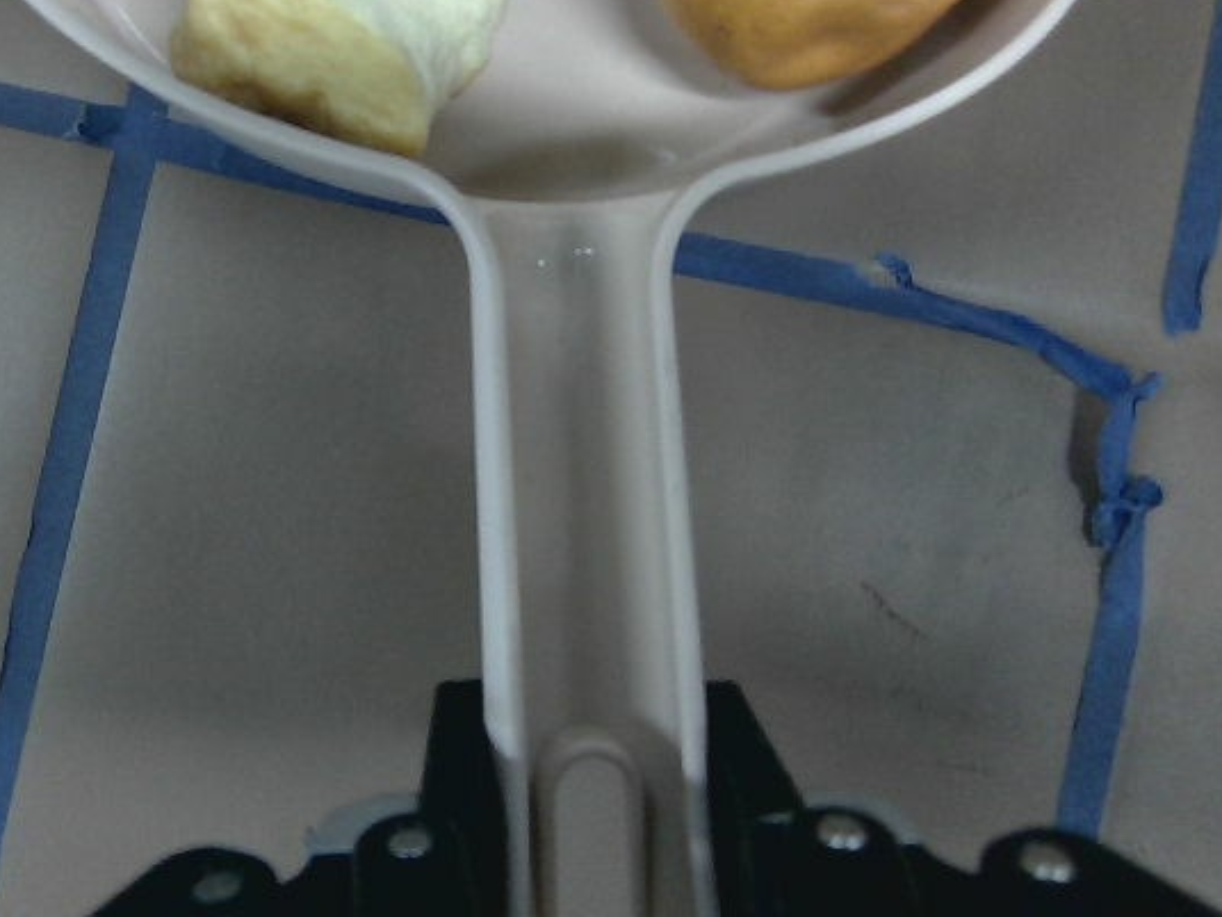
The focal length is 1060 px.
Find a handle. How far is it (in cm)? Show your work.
Position in the image: (593, 642)
Opposite edges: (482, 564), (689, 553)
Size in pixels = √((689 - 482)² + (564 - 553)²) = 207 px
True size ≈ 2.9 cm
Distance from the camera = focal length × true size / size in pixels = 1060 × 2.9 / 207 = 14.9 cm
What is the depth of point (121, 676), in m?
0.237
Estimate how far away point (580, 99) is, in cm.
22.6
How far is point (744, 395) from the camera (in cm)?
23.7
